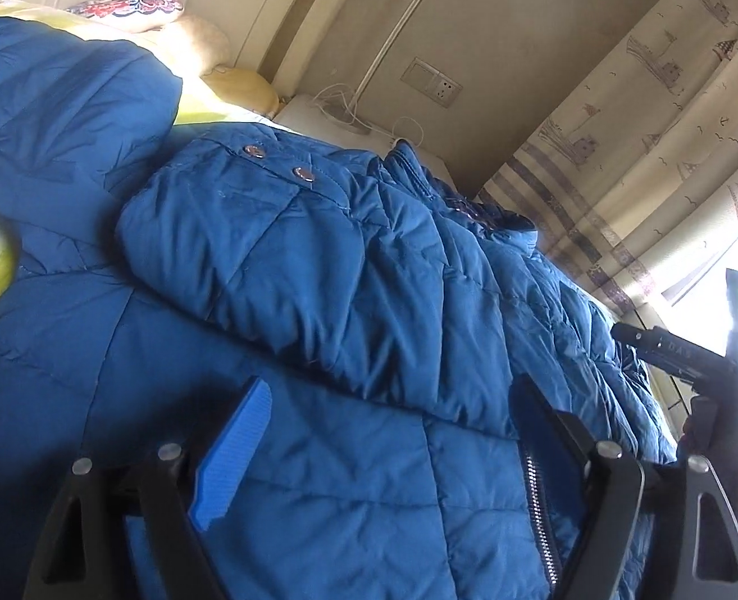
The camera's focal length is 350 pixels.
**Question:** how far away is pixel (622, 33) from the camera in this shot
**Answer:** Pixel (622, 33) lies at roughly 62.4 cm from the camera.

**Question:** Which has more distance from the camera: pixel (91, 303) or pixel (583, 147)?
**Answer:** Seen from the camera, of pixel (583, 147) and pixel (91, 303) the further one is pixel (583, 147).

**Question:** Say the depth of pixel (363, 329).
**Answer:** Seen from the camera, pixel (363, 329) lies at a depth of 15.4 cm.

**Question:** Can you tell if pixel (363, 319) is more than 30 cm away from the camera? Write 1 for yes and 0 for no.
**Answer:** 0

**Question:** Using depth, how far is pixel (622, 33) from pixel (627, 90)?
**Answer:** From pixel (622, 33) to pixel (627, 90) it is 37.2 cm.

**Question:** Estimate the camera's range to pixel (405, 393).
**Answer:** Measured from the camera, pixel (405, 393) is 15.0 cm away.

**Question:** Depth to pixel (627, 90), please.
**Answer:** The distance from the camera to pixel (627, 90) is 56.0 cm.

